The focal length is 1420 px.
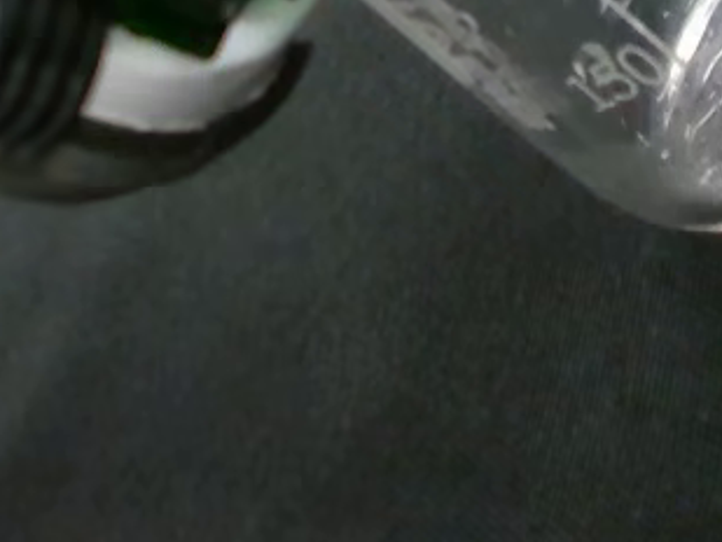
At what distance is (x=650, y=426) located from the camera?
129 mm

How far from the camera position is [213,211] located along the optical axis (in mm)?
204

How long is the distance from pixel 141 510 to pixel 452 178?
55 millimetres

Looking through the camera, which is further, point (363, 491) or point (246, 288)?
point (246, 288)

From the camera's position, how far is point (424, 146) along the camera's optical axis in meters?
0.179

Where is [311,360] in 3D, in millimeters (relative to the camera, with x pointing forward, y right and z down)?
(167, -6, 11)

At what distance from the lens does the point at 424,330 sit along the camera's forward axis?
0.157m

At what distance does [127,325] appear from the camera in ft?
0.658

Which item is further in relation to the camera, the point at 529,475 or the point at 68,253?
the point at 68,253

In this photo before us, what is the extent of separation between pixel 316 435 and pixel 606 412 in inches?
1.47

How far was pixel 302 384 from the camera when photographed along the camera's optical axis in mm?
165

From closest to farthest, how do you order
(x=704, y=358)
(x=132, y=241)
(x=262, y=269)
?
(x=704, y=358) → (x=262, y=269) → (x=132, y=241)

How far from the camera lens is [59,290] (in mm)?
222

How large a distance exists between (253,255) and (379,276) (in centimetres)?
2.7

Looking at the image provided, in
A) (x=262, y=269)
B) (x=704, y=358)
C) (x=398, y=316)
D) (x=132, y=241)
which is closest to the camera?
(x=704, y=358)

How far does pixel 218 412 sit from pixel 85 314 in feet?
0.152

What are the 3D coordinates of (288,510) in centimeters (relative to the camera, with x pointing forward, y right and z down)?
(15.4, -0.8, 2.6)

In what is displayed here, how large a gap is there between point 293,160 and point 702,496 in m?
0.092

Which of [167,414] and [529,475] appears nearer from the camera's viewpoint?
[529,475]

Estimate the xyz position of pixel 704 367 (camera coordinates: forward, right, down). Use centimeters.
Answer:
(12.9, 3.0, 0.8)

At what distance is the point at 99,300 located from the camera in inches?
8.32

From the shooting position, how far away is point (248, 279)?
0.187 meters

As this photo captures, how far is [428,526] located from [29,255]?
4.70 inches
